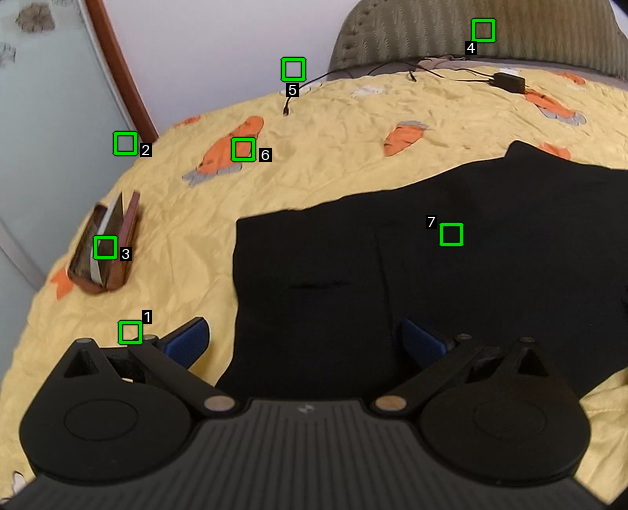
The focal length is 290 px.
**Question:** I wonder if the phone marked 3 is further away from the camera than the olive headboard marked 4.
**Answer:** No.

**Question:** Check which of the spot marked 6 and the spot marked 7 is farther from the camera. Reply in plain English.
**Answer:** That would be the spot marked 6.

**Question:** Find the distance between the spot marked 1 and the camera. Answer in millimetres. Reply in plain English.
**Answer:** The depth is 202 millimetres.

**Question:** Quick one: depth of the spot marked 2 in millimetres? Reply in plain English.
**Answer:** Close to 918 millimetres.

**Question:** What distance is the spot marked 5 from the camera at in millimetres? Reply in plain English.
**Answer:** It's about 922 millimetres away.

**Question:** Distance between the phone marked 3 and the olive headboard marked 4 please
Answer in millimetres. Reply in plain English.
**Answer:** About 1332 millimetres, straight-line.

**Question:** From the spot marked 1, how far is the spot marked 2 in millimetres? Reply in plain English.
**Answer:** Estimated: 1019 millimetres.

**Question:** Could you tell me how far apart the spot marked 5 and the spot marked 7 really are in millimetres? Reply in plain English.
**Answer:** 985 millimetres

